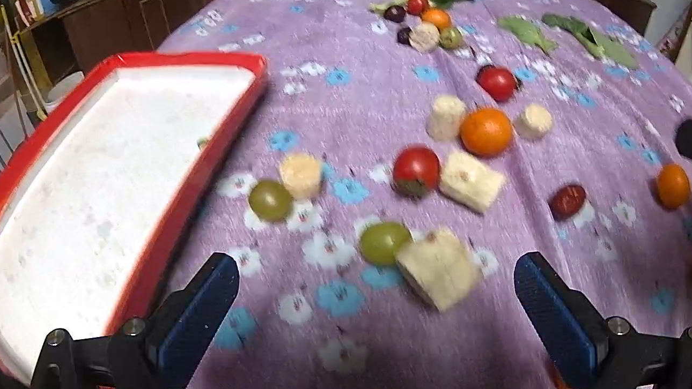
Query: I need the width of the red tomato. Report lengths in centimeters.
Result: Somewhere near 2.8 cm.
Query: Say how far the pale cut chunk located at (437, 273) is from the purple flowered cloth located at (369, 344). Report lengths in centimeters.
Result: Close to 4.7 cm.
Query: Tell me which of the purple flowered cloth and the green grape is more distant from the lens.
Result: The farther one is the green grape.
